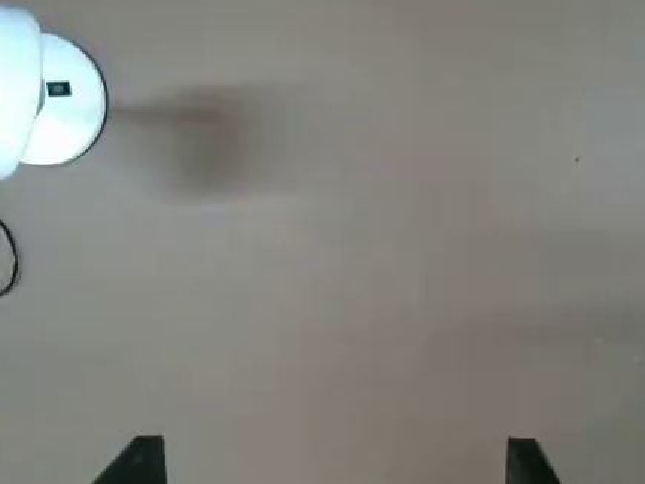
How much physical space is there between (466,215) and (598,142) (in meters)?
0.16

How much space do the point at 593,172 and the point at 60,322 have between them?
0.61m

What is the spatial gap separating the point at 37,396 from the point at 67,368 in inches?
1.94

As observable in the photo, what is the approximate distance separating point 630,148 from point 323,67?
338 millimetres

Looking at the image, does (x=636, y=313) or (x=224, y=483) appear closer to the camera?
(x=636, y=313)

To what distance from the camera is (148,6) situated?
0.63 metres

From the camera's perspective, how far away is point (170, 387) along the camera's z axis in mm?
659

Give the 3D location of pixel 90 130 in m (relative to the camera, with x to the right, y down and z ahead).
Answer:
(-0.245, -0.118, 0.638)

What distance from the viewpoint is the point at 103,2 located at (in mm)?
639

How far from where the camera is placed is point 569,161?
0.60 meters

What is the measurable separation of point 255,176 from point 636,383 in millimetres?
477

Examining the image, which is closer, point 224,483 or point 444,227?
point 444,227

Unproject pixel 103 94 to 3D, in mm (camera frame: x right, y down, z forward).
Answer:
(-233, -158, 642)

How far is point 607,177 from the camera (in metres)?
0.60

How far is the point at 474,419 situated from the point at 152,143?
46.5 cm

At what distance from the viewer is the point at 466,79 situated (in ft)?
1.99

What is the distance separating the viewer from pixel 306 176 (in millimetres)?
629

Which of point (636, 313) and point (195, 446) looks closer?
point (636, 313)

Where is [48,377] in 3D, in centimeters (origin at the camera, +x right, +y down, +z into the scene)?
(-30.8, 15.4, 67.3)

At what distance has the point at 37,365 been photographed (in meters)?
0.67

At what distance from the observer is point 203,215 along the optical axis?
64.3 cm
